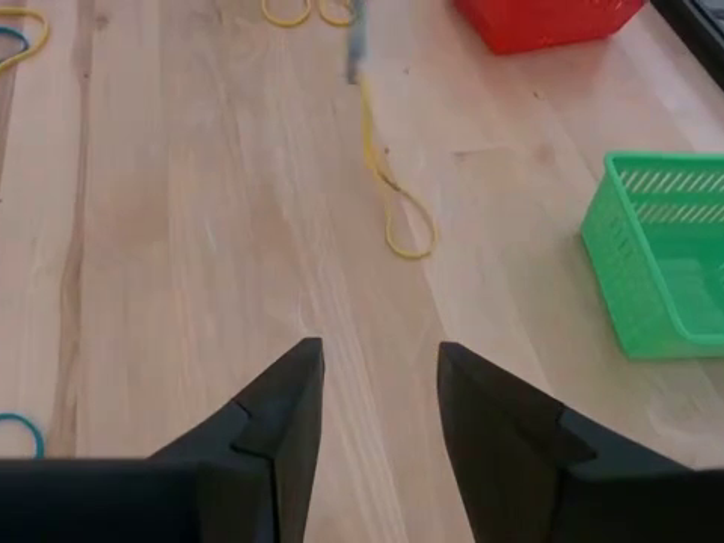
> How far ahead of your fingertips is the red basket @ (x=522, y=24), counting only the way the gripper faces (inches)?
12.3 inches
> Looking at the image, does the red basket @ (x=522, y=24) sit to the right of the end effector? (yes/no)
Yes
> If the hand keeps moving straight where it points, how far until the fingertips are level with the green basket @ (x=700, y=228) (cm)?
20.9 centimeters
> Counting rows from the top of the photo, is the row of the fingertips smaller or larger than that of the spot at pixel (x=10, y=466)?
Smaller
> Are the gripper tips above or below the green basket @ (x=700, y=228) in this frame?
Below
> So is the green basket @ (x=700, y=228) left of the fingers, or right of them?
Right
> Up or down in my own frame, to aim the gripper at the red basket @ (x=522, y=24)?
Up
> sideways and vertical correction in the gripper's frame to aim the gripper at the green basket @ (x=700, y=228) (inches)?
Right: 8.8 inches, down: 1.1 inches
